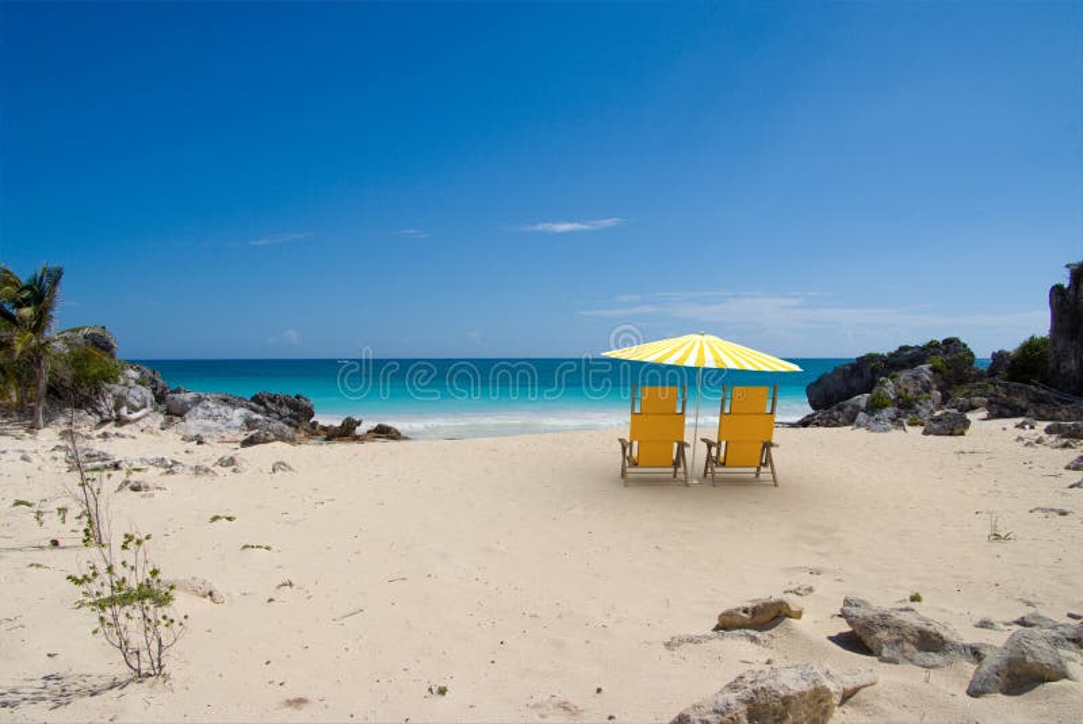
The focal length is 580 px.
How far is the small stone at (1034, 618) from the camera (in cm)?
311.1
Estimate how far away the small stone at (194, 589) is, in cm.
347.6
